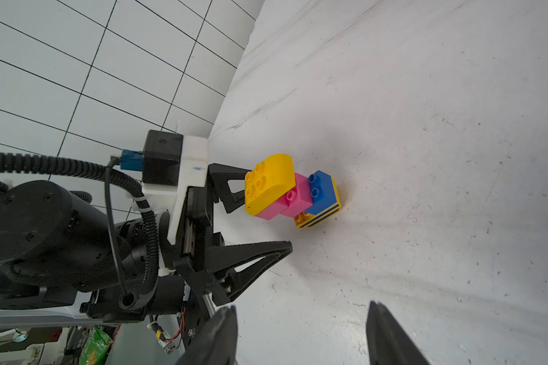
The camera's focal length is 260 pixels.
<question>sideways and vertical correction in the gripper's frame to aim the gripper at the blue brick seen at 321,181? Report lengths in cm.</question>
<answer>The alignment correction needed for the blue brick seen at 321,181 in the gripper frame is 2.1 centimetres right and 3.7 centimetres down.</answer>
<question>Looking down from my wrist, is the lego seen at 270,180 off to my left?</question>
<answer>Yes.</answer>
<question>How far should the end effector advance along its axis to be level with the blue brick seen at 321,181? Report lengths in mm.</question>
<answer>Measured along the approach axis, the fingertips are short of the blue brick seen at 321,181 by 173 millimetres.</answer>
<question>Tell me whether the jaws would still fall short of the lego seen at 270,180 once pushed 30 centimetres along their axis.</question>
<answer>No.</answer>
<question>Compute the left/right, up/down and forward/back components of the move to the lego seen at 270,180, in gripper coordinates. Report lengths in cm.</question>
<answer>The hand-frame displacement from the fingertips to the lego seen at 270,180 is 2.8 centimetres left, 2.0 centimetres down and 14.3 centimetres forward.</answer>
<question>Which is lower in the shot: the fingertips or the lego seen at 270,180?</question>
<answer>In the shot, the fingertips appear lower than the lego seen at 270,180.</answer>
